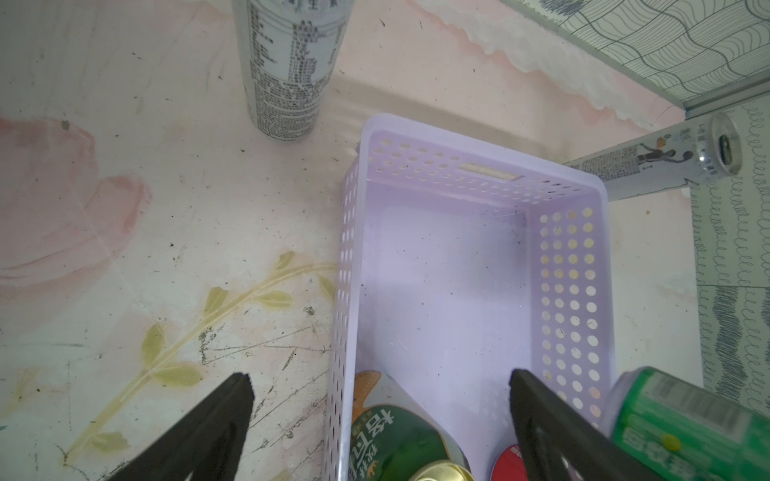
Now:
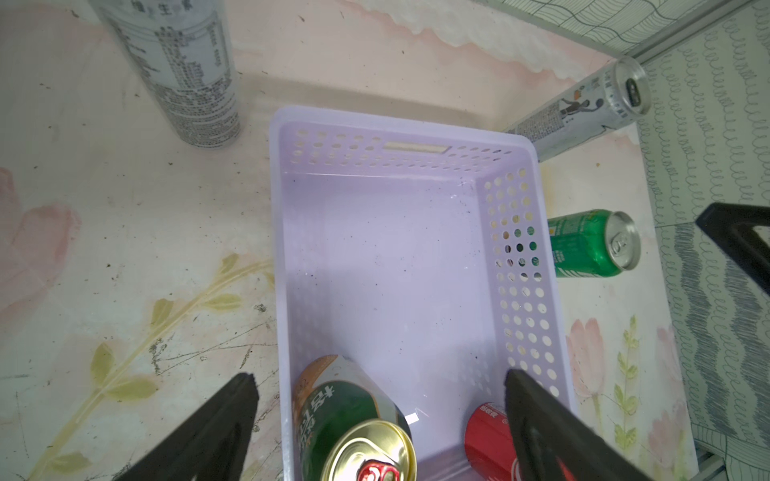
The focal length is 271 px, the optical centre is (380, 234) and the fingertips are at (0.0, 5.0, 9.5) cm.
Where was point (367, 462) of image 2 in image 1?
out of view
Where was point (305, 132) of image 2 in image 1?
[389, 141]
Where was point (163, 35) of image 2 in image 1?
[299, 29]
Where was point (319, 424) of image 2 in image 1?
[383, 453]
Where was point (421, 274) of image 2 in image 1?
[467, 300]
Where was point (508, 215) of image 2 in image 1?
[565, 253]
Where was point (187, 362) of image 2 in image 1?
[233, 356]
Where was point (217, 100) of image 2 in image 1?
[312, 97]
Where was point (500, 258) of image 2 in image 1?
[549, 296]
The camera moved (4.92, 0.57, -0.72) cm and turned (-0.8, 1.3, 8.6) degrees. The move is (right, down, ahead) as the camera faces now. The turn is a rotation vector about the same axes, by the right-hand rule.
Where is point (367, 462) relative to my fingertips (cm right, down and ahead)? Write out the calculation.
Same point in image 1: out of view, so can't triangulate
Estimated depth ~ 14.4 cm
Right of the camera ~ -0.7 cm
Down from the camera ~ 11.4 cm
Offset = (right, down, depth) - fingertips = (-0.7, 11.4, 14.4) - (0.0, 5.0, 9.5) = (-0.7, 6.4, 4.9) cm
Between the fingers? no
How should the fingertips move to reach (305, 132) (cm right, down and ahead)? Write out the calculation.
Same point in image 1: (389, 141)
Lens distortion: small
With the camera's turn undone = (389, 141) rotated by (0.8, -1.3, -8.6) degrees = (369, 137)
Disparity in x = 369 - 305 = 64 px
Pixels from centre = 369 - 380 = -11 px
Depth = (focal length * move right - pixels from centre * move ahead) / disparity = (271 * 4.92 - (-11) * (-0.72)) / 64 = (1333.32 - 7.92) / 64 = 1325.4 / 64 = 20.7 cm
Right of the camera ~ -5.7 cm
Down from the camera ~ -7.3 cm
Offset = (right, down, depth) - fingertips = (-5.7, -7.3, 20.7) - (0.0, 5.0, 9.5) = (-5.7, -12.3, 11.2) cm
Between the fingers? no
